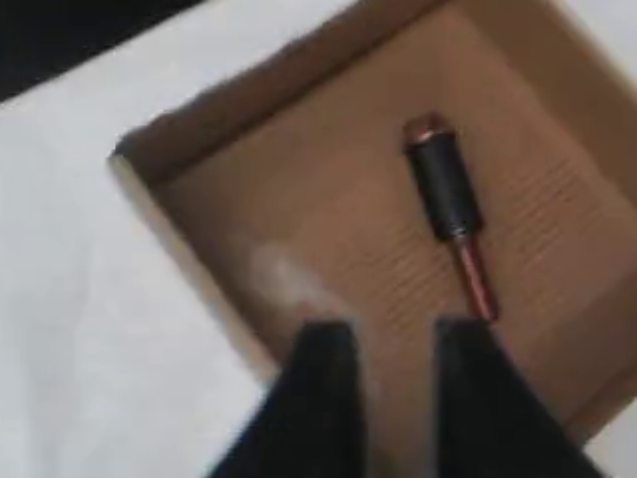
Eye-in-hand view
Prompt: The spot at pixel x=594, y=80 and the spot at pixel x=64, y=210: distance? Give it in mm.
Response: ~199 mm

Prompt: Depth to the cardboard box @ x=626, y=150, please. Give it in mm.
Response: ~364 mm

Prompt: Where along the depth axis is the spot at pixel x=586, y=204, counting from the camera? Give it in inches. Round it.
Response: ~15 in

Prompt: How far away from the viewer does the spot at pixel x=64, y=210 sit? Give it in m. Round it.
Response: ~0.37 m

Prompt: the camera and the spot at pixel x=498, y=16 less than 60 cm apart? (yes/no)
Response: yes

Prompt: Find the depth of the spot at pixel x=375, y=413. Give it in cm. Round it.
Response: ~36 cm

